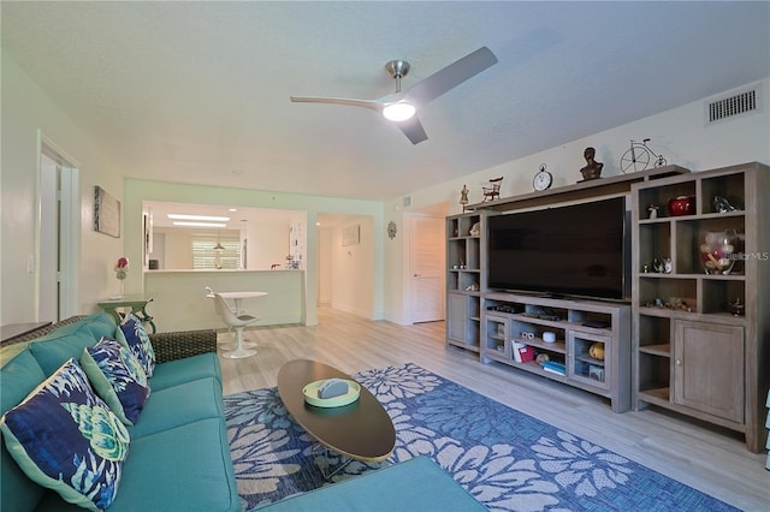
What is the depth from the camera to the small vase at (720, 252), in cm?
238.3
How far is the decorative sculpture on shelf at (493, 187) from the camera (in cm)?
429.3
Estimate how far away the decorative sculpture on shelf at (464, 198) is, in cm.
459.4
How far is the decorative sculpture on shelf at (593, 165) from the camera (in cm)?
314.3
